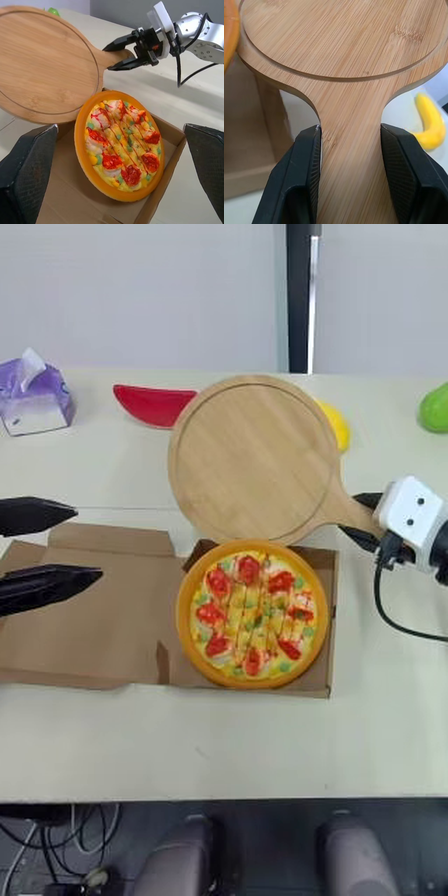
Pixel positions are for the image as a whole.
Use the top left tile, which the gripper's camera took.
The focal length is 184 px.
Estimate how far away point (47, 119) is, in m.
0.243
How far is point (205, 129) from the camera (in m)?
0.084
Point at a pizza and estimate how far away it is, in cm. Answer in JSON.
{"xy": [118, 142], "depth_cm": 26.6}
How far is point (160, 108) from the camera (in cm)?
41.0
